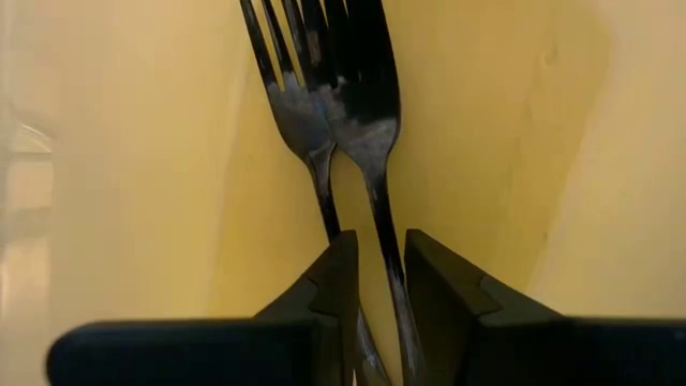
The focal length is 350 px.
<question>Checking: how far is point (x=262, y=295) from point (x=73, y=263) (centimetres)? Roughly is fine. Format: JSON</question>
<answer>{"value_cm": 8}</answer>
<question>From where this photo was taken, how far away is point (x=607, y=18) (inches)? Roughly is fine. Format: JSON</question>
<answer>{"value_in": 4}</answer>
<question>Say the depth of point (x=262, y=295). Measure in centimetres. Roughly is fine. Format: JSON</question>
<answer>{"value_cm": 13}</answer>
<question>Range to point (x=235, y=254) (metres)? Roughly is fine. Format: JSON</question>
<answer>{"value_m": 0.13}</answer>
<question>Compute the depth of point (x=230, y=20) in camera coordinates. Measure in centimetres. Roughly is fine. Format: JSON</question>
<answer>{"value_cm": 12}</answer>
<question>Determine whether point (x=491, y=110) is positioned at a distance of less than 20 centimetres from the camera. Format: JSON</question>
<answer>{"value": true}</answer>
